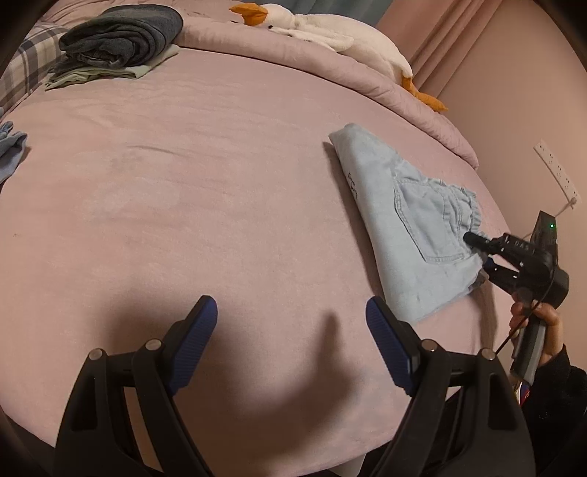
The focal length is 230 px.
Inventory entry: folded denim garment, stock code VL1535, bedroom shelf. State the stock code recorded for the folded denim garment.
The code is VL1535.
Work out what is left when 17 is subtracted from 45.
Subtracting 17 from 45 leaves 28.
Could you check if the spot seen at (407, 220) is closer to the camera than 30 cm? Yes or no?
yes
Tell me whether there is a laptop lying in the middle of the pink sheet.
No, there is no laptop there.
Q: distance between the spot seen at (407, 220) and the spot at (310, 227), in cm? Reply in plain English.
Straight-line distance, the spot seen at (407, 220) to the spot at (310, 227): 9.0 cm.
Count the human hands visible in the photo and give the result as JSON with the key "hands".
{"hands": 1}
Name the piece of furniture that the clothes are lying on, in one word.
Bed
